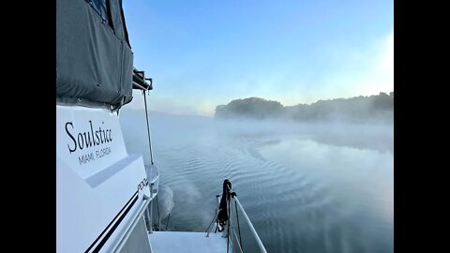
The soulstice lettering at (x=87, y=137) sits 308.9 centimetres from the camera.
